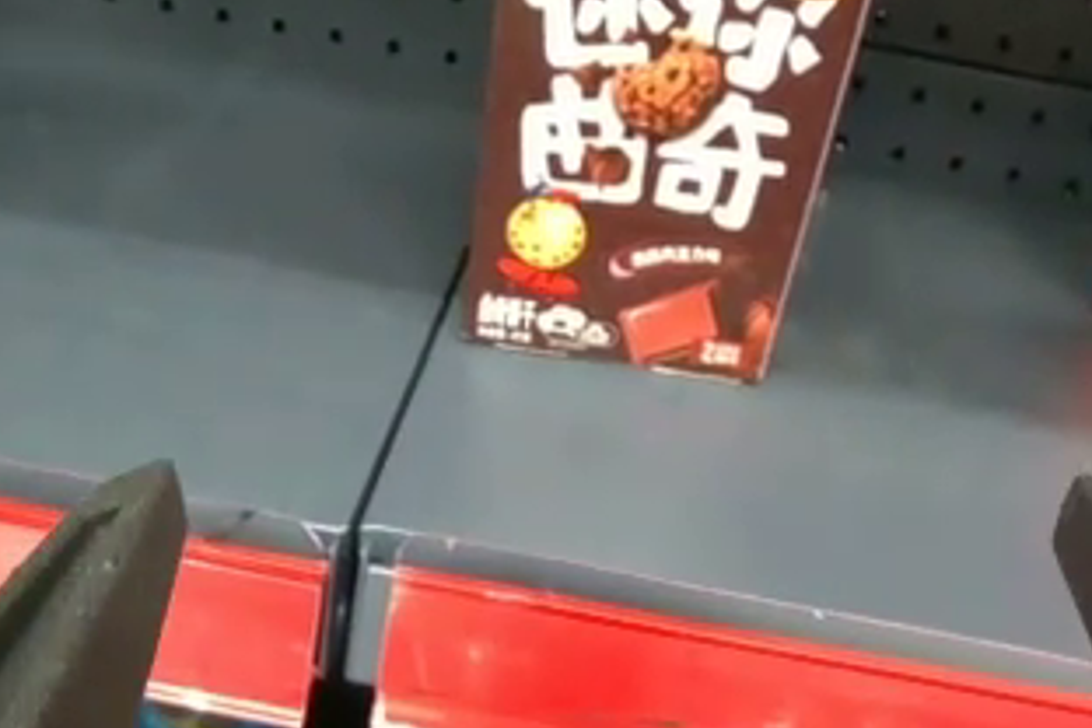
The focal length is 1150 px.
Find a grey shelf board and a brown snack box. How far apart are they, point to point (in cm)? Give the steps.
Grey shelf board: at (820, 505), depth ≈ 28.0 cm
Brown snack box: at (680, 15), depth ≈ 26.1 cm
Offset across the image ≈ 11.8 cm
Depth offset = 28.0 − 26.1 = 1.9 cm
Total distance = √(offset across the image² + depth offset²) = √(11.8² + 1.9²) = 12.0 cm
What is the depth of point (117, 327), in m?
0.297
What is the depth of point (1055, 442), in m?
0.319
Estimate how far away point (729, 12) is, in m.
0.260
